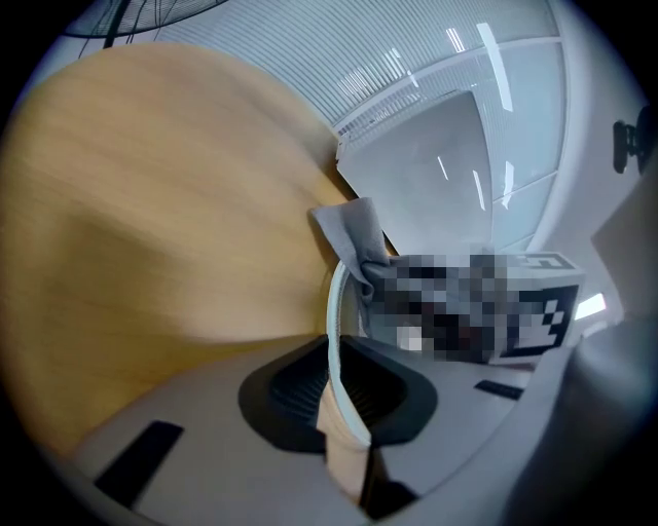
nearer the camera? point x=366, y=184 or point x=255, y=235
Point x=255, y=235.
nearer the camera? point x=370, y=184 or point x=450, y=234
Point x=370, y=184.
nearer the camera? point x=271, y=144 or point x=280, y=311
Point x=280, y=311.
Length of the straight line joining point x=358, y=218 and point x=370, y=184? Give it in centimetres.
11.9 cm.
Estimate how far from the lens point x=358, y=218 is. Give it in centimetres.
16.3 cm.
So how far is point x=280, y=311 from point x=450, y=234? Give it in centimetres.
38.2 cm.
